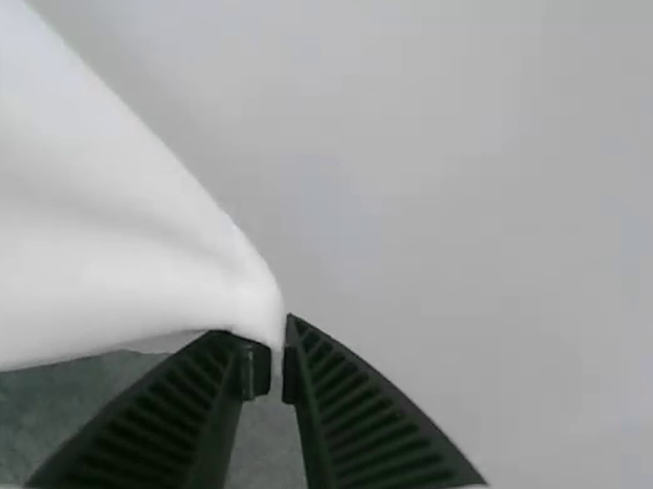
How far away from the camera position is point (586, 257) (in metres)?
0.480

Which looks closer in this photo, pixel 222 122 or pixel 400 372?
pixel 222 122

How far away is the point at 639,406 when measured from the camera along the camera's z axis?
1.877 ft

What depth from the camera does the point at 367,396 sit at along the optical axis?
10.3cm

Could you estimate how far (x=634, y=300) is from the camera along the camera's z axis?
498 mm

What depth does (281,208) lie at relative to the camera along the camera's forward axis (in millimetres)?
481

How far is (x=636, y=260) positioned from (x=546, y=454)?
0.266 m

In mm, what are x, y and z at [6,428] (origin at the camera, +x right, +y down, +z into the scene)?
(-210, 121, 368)

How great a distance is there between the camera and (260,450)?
0.518 meters

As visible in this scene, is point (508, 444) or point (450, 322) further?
point (508, 444)

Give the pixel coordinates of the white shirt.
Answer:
[63,247]

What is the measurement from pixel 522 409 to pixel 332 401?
555 mm

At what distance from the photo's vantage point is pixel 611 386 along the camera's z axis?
56.0 cm

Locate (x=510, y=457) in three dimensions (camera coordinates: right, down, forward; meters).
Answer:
(0.206, 0.239, 0.643)

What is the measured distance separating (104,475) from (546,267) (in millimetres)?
463

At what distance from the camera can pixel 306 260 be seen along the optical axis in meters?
0.512

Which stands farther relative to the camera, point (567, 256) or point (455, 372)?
point (455, 372)

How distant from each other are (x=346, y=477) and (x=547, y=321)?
1.576ft
